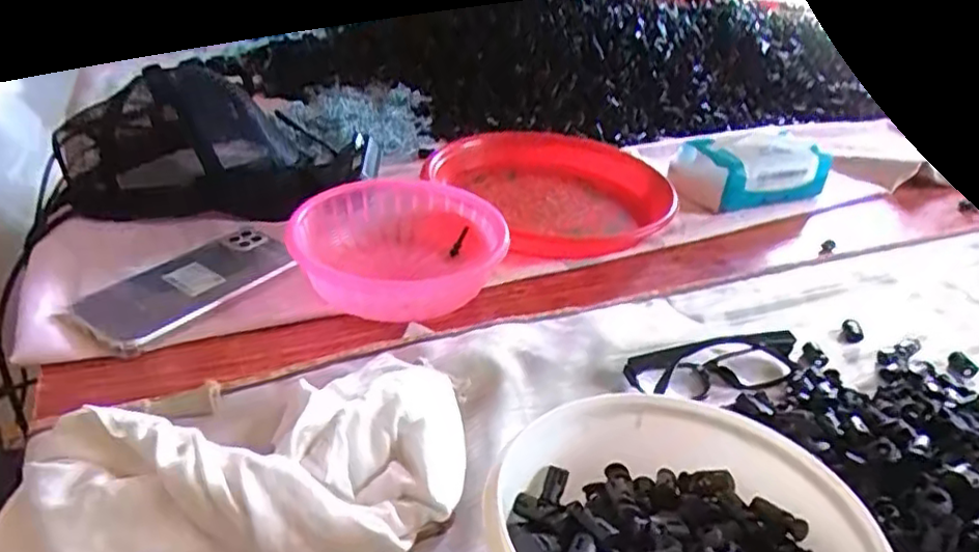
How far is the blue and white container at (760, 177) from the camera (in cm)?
74.6
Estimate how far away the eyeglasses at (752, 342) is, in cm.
46.2
